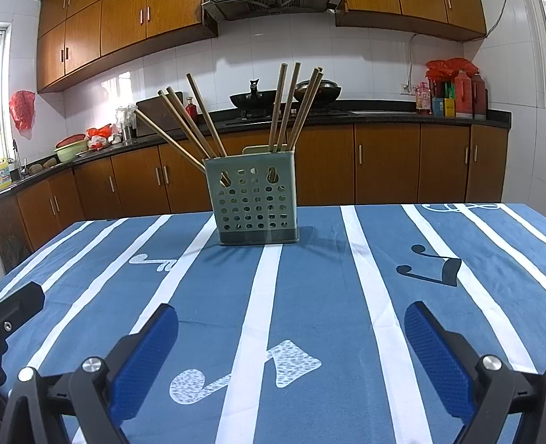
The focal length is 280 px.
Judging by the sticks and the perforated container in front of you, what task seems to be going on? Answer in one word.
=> Sorting
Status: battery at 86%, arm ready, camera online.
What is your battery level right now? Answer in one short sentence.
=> My battery is at 86%.
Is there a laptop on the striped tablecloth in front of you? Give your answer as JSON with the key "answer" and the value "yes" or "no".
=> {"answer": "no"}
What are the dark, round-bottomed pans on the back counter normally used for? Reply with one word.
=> Cooking
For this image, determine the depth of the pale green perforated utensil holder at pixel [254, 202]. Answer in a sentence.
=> From the viewpoint of this photo, the pale green perforated utensil holder at pixel [254, 202] is 41 centimeters away.
